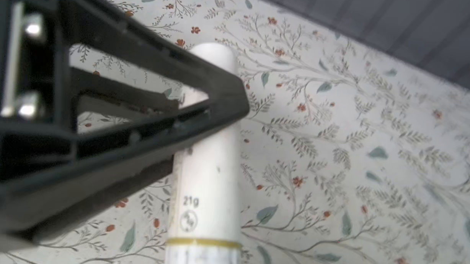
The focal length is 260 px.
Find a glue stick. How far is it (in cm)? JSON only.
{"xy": [205, 193], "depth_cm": 8.1}
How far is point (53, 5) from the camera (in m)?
0.065
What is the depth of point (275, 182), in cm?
32.1
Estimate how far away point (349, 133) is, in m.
0.369
